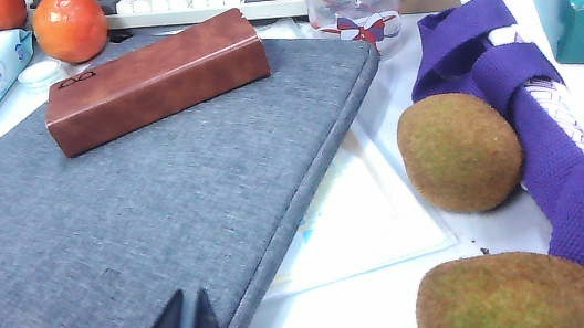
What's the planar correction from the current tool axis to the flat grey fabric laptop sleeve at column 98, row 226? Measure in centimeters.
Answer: The gripper should go 7.3 centimeters to the left and 13.1 centimeters down.
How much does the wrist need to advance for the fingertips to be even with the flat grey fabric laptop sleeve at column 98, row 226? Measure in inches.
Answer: 5.8 inches from the fingertips.
